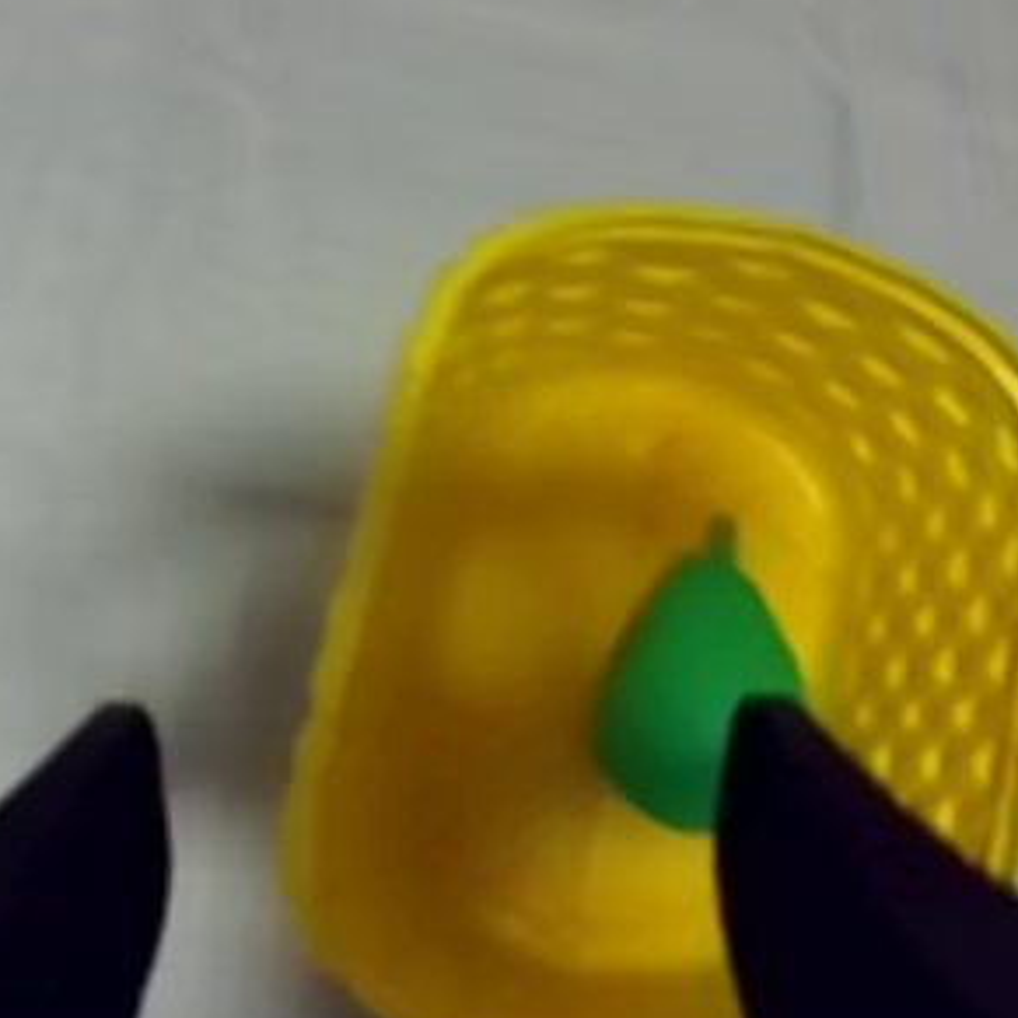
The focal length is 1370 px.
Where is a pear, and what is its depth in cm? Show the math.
Location: (690, 676)
Edge pixels: (624, 795), (759, 595)
Apparent span = √((759 − 624)² + (795 − 595)²) = 241 px
Physical span ≈ 7.0 cm
Distance from the camera = focal length × physical span / apparent span = 1370 × 7.0 / 241 = 39.8 cm
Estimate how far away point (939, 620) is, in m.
0.376
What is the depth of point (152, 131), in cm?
43.1
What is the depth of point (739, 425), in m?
0.431
